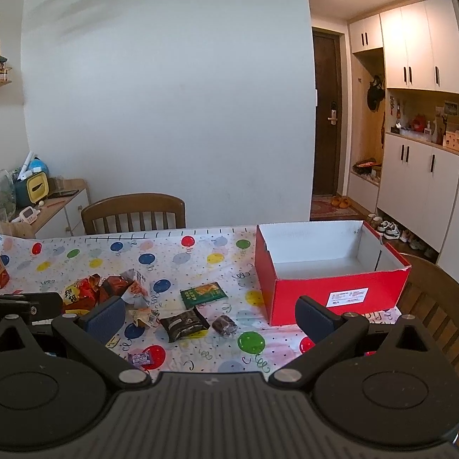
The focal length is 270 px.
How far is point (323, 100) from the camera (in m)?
2.58
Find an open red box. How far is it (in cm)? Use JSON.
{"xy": [333, 297], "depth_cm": 40.9}
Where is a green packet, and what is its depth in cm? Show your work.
Location: (203, 293)
Endpoints: (182, 300), (221, 288)
Size in the image = √((221 − 182)² + (300 − 288)²) = 41 px
Real size ≈ 8.4 cm
Depth = focal length × real size / size in the image = 270 × 8.4 / 41 = 55.3 cm
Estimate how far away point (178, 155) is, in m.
1.32
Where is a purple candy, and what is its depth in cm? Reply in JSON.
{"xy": [139, 358], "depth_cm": 37.9}
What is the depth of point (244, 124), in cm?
126.7
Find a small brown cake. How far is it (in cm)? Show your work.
Location: (225, 325)
Endpoints: (216, 318), (233, 334)
Size in the image = √((233 − 216)² + (334 − 318)²) = 23 px
Real size ≈ 3.9 cm
Depth = focal length × real size / size in the image = 270 × 3.9 / 23 = 45.8 cm
